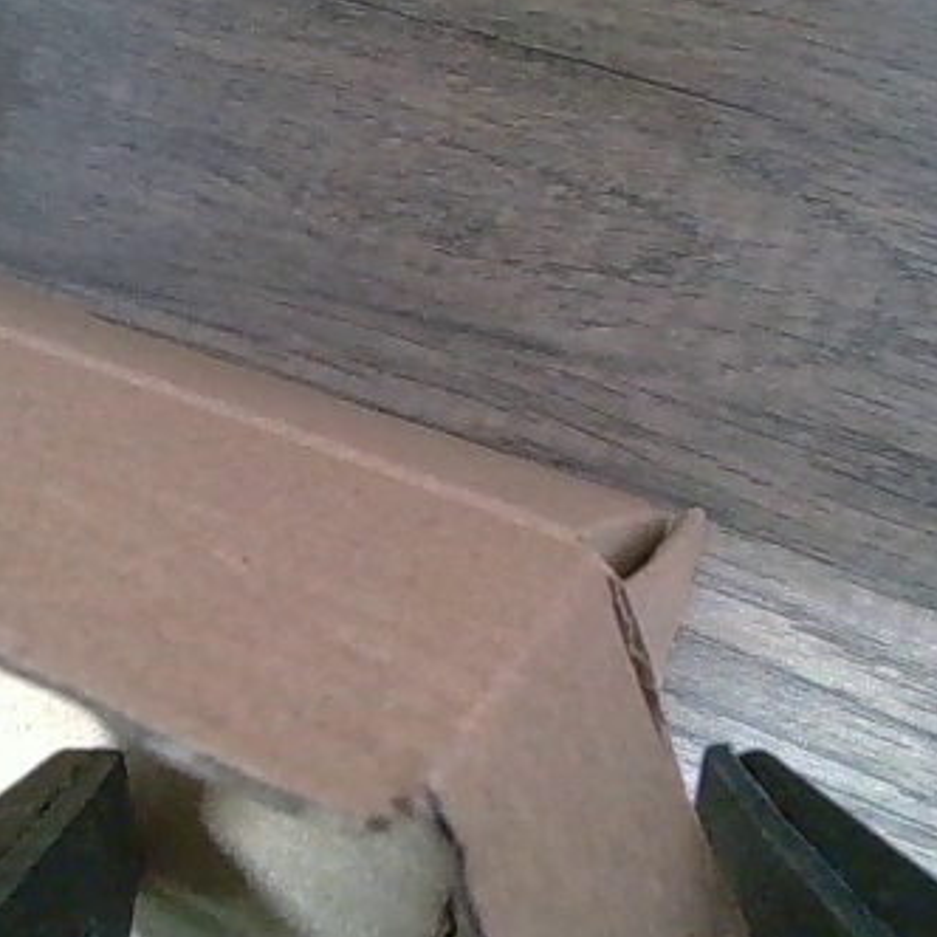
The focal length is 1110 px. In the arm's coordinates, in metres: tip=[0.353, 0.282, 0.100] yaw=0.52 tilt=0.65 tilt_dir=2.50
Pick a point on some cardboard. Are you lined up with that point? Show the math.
Cardboard: at (359, 616)
Spot straight below the gripper: (413, 815)
Gap right in the picture ≈ 0.000 m
Gap up in the picture ≈ 0.017 m
Picture right, in the arm's axes = (cos(yaw), sin(yaw)) = (cos(0.52), sin(0.52)) = (0.868, 0.497)
Picture up, in the arm's axes = (-sin(yaw), cos(yaw)) = (-0.497, 0.868)
Move = gap right * picture right + gap up * picture up = 0.000 * (0.868, 0.497) + 0.017 * (-0.497, 0.868) = (-0.008, 0.015) m
Goal = tip + move = (0.353, 0.282) + (-0.008, 0.015) = (0.345, 0.297) m
Distance to move = sqrt((-0.008)^2 + 0.015^2) = 0.017 m
Lined up (within 0.02 m)? 0.017 < 0.02, so yes
